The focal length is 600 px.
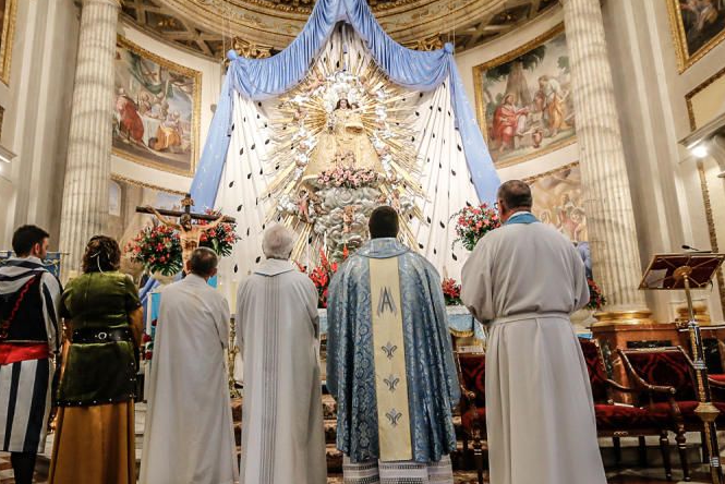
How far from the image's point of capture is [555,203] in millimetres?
9500

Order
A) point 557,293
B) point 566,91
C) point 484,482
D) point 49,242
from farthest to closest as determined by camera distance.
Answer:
point 566,91
point 49,242
point 484,482
point 557,293

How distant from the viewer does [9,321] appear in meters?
2.88

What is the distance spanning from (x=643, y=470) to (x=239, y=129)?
19.9 ft

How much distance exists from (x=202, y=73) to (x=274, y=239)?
8.57 meters

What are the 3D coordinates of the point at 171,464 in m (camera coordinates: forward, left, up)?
(3.02, 0.95, -1.10)

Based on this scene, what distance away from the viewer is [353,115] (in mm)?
8089

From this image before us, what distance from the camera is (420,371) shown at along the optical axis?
2924 millimetres

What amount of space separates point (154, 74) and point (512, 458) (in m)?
9.35

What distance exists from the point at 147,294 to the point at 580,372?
197 inches

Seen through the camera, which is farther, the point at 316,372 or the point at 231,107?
the point at 231,107

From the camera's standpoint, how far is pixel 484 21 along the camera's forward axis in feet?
33.8

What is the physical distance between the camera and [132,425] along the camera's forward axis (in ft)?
9.92

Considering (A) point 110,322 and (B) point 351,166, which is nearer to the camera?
(A) point 110,322

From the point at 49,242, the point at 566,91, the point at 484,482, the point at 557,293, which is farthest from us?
the point at 566,91

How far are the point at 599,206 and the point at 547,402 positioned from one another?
5798mm

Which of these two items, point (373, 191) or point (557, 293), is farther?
point (373, 191)

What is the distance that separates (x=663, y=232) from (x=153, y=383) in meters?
6.61

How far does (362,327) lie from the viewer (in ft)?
9.81

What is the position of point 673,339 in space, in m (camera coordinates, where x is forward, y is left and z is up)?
(6.97, -3.43, -1.06)

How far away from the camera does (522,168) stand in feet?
33.0

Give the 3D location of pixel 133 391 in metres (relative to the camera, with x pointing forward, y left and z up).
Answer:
(3.06, 1.17, -0.76)

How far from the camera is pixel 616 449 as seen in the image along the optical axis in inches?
168
